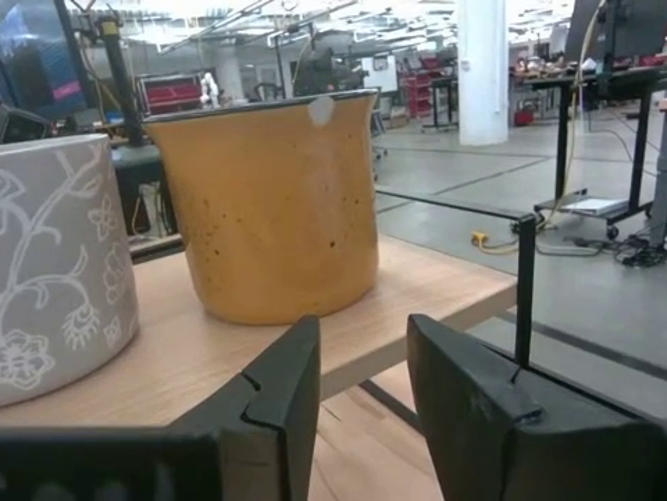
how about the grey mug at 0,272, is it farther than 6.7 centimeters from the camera yep
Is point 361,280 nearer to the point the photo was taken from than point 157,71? yep
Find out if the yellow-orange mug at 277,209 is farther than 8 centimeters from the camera yep
